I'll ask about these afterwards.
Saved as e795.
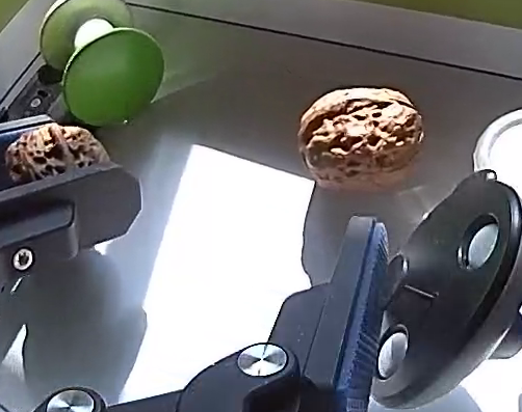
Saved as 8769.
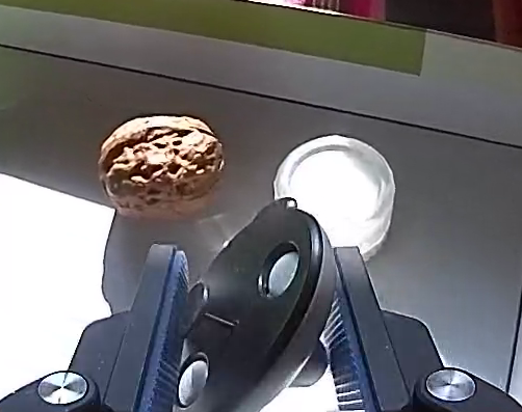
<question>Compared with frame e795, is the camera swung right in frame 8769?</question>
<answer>Yes.</answer>
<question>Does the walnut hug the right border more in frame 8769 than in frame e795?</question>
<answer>No.</answer>
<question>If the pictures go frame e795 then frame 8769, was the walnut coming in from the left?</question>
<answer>No.</answer>
